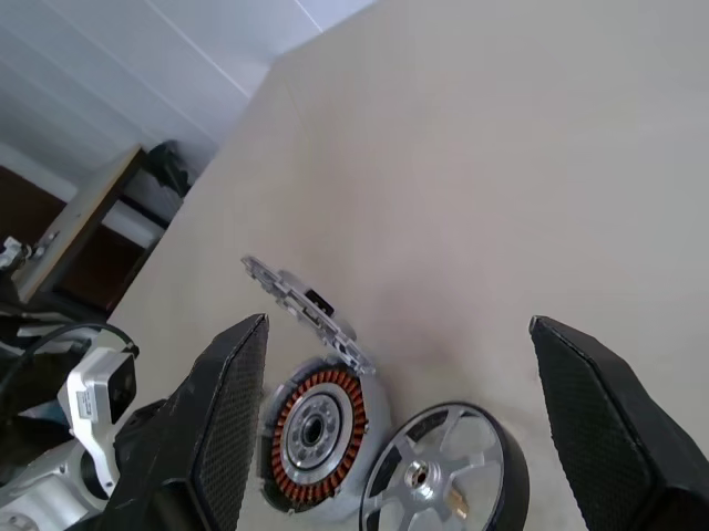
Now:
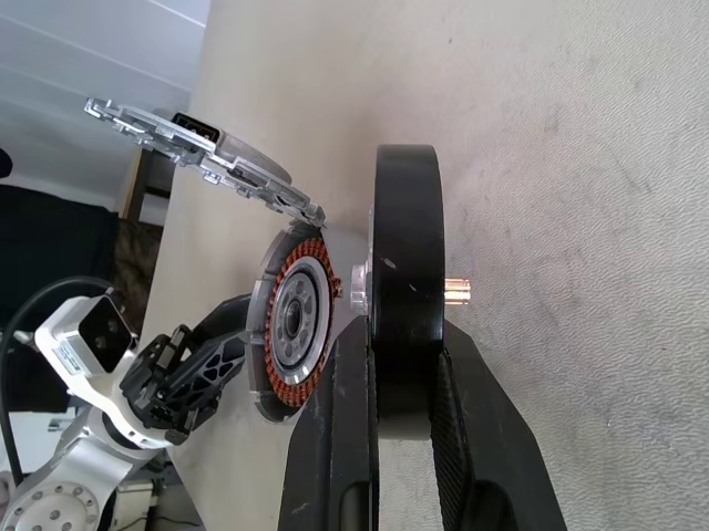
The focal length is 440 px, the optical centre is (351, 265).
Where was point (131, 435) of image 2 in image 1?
[107, 486]
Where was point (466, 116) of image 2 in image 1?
[484, 330]
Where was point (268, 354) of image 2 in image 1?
[276, 448]
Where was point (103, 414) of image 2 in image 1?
[86, 456]
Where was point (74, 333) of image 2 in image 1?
[103, 383]
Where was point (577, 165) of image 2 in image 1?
hidden
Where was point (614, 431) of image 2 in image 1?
out of view
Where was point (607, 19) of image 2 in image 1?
[589, 318]
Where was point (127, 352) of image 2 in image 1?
[129, 406]
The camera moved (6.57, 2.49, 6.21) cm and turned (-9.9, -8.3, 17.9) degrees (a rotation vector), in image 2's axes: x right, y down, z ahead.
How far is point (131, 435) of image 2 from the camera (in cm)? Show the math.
In image 1: (107, 486)
Lens distortion: small
With the camera's turn undone = (107, 486) rotated by (9.9, 8.3, -17.9) degrees = (255, 435)
Parallax in x = 255 - 131 = 124 px
Pixels from centre = 255 - 351 = -96 px
Depth = (focal length * move right - pixels from centre * move ahead) / parallax = (440 * 6.57 - (-96) * 6.21) / 124 = (2890.8 - (-596.16)) / 124 = 3486.96 / 124 = 28.1 cm
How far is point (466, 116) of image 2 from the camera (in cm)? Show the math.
In image 1: (484, 330)
Lens distortion: small
With the camera's turn undone = (484, 330) rotated by (9.9, 8.3, -17.9) degrees = (559, 199)
Parallax in x = 559 - 466 = 93 px
Pixels from centre = 559 - 351 = 208 px
Depth = (focal length * move right - pixels from centre * move ahead) / parallax = (440 * 6.57 - 208 * 6.21) / 93 = (2890.8 - 1291.68) / 93 = 1599.12 / 93 = 17.2 cm
